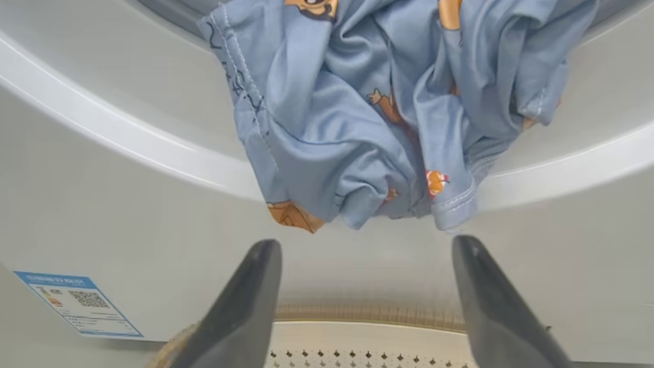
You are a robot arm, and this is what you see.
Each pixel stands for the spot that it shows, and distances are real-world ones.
How far is point (350, 201) to point (11, 332)? No need to be exact.

around 0.43 meters

what is distance of point (590, 115) to the camera
No need to be exact.

around 0.22 meters

Where along the depth axis is point (651, 353), counting from the camera? No need to be exact.

around 0.36 meters

whats closer to the camera point (624, 48) or point (538, 271)

point (624, 48)

Now determine: point (11, 332) or point (68, 30), which is farther from the camera?

point (11, 332)

How much distance separates the camera from point (350, 201)? No need to be exact.

around 0.19 meters

Can you estimate how far point (538, 271) is from point (590, 115)? No need to be exact.

around 0.12 meters

